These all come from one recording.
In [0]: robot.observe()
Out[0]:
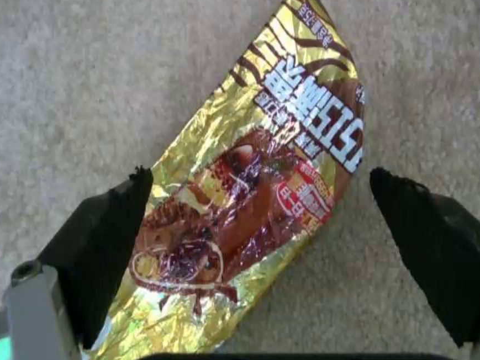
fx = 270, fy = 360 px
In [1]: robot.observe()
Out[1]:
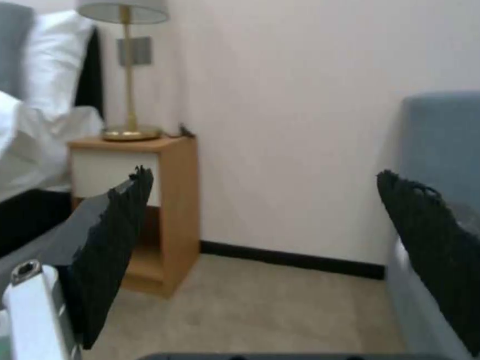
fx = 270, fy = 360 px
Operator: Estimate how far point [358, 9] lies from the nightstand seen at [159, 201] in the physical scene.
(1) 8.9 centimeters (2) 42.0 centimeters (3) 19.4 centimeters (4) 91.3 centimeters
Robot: 4
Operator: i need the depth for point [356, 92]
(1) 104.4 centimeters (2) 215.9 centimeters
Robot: 1
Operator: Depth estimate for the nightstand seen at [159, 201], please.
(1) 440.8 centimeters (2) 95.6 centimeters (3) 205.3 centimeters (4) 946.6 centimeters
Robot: 2
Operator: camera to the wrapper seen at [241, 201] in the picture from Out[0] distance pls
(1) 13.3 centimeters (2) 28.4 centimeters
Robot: 1
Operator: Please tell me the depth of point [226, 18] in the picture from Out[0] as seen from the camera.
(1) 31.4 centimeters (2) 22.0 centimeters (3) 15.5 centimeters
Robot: 3
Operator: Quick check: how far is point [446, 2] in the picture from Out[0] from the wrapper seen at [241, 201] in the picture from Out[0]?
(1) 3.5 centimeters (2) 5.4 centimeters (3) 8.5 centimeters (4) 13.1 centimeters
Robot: 4
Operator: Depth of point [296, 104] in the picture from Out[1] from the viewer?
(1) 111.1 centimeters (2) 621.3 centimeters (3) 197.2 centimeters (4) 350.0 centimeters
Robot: 1
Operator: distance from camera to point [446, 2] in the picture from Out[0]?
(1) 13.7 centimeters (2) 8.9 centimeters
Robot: 1
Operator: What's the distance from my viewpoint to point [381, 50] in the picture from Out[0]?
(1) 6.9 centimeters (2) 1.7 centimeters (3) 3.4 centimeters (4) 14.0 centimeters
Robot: 4
